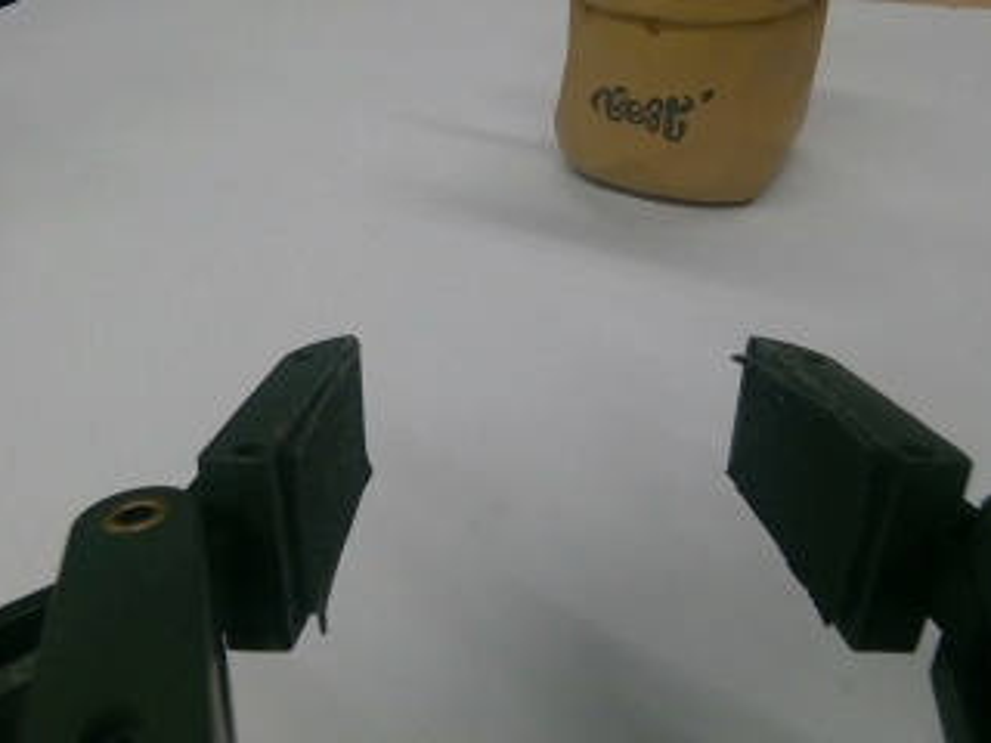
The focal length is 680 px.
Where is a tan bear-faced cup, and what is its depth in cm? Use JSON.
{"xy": [689, 82], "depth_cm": 18.9}
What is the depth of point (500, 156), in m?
0.26
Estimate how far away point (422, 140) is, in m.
0.28
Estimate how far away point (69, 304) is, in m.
0.23
